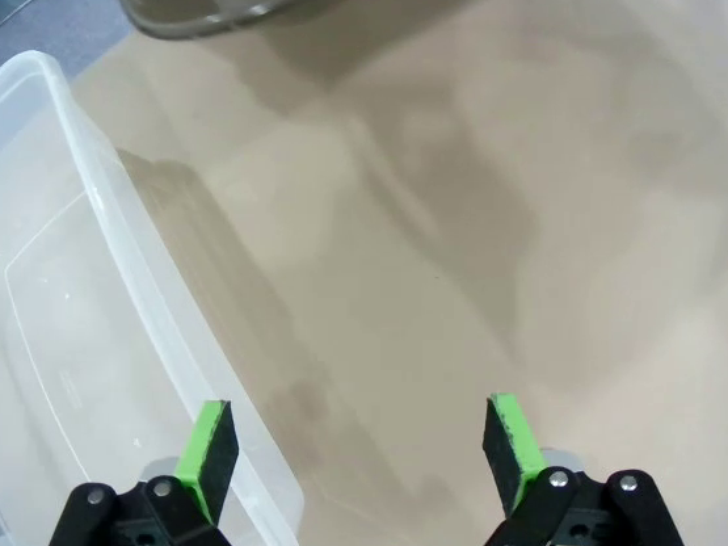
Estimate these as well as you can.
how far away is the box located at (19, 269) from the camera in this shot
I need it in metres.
0.295 m
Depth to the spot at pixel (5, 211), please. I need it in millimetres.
286 mm
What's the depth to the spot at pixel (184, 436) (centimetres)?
26.3 cm
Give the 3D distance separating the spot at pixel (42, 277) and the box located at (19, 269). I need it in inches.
1.2 in
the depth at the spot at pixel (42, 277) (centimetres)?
29.0 cm
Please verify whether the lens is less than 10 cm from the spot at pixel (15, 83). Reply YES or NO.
NO
